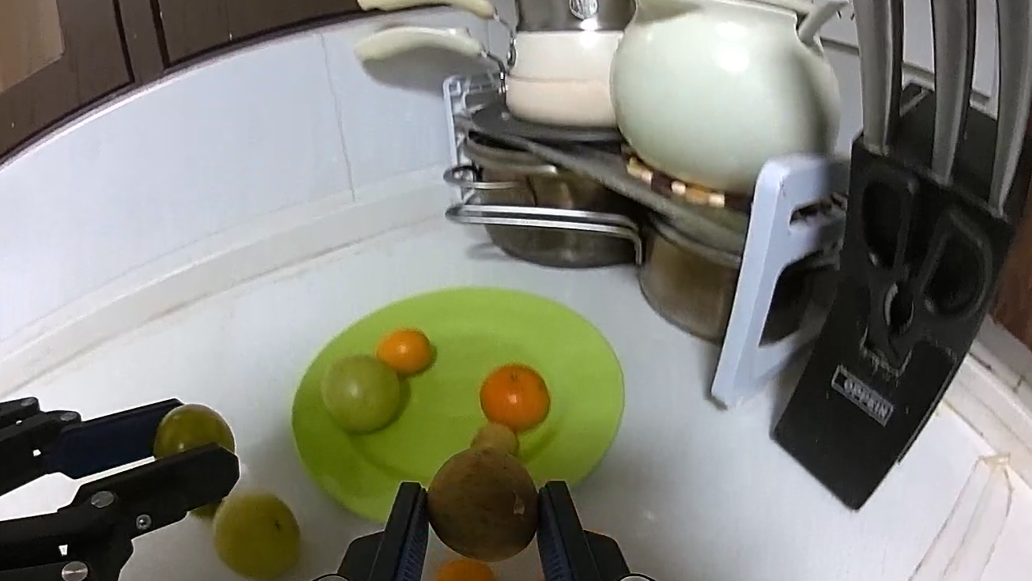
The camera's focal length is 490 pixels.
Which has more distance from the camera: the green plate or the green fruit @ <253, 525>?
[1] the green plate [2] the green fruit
[1] the green plate
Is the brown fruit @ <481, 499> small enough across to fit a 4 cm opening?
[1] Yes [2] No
[1] Yes
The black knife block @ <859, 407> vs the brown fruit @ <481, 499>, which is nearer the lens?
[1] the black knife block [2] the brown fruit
[2] the brown fruit
